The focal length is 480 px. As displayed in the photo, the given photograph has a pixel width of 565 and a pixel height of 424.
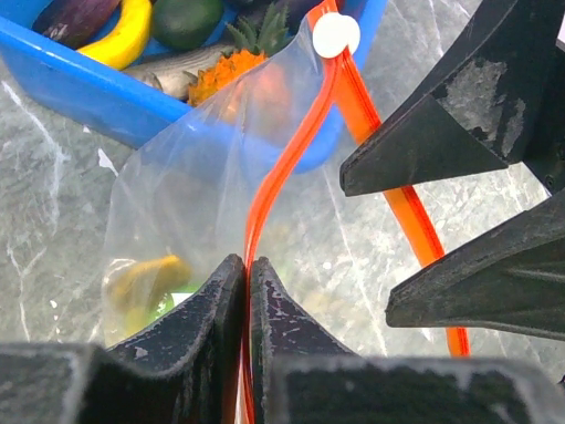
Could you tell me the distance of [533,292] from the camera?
5.37 inches

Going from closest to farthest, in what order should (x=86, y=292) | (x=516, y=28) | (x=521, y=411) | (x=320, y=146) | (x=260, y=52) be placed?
1. (x=521, y=411)
2. (x=516, y=28)
3. (x=320, y=146)
4. (x=86, y=292)
5. (x=260, y=52)

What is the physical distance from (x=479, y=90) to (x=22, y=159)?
15.09 inches

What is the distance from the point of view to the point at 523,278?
0.132 meters

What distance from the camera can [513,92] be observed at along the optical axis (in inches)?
6.90

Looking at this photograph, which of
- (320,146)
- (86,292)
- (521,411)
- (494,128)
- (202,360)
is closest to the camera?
(521,411)

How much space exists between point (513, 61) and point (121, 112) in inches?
11.66

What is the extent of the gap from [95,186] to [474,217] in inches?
15.50

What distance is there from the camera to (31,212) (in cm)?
39.5

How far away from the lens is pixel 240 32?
457 millimetres

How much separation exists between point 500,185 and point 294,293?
291mm

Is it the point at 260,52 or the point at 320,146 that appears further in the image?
the point at 260,52

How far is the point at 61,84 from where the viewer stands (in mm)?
371

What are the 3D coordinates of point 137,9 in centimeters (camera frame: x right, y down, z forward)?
(-14.3, -20.0, 46.4)

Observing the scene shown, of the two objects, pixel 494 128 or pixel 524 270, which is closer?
pixel 524 270

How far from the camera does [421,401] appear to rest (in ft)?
0.105

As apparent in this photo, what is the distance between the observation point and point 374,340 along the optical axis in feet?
1.433

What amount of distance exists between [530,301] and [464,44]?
90mm

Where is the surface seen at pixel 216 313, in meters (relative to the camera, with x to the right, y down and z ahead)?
(-0.013, 0.020, 0.095)

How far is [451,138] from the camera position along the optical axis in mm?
184

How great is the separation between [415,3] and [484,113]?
54.7cm

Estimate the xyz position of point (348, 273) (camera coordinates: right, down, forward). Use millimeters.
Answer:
(63, 59, 457)

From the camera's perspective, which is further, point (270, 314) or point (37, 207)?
point (37, 207)
